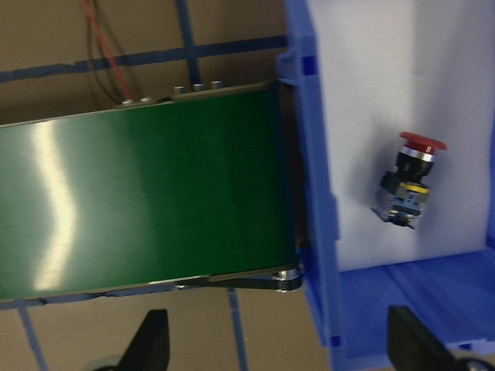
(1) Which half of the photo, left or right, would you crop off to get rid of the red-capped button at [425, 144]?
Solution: right
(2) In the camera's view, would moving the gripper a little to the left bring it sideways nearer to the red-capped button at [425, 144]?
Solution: no
